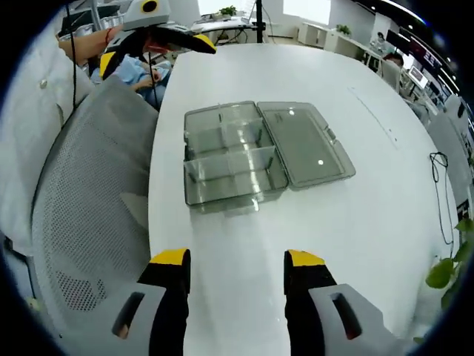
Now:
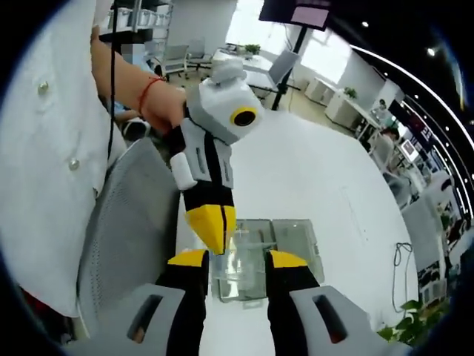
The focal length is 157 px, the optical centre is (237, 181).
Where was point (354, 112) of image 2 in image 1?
[353, 47]
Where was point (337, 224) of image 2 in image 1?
[353, 117]
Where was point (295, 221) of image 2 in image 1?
[291, 104]
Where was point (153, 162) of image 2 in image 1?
[123, 92]
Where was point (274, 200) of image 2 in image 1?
[263, 97]
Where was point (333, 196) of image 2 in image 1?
[340, 94]
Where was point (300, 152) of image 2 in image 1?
[289, 63]
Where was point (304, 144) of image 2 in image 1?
[294, 59]
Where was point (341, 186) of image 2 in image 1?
[346, 87]
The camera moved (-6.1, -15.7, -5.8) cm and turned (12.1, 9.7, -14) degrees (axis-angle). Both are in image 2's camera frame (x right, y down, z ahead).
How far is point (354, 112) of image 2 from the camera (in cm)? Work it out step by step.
Match in image 1: (353, 47)
Lens distortion: too large to triangulate
Depth by eye ≈ 284.2 cm
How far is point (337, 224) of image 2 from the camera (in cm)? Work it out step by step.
Match in image 1: (353, 117)
Lens distortion: too large to triangulate
Depth by eye ≈ 40.7 cm
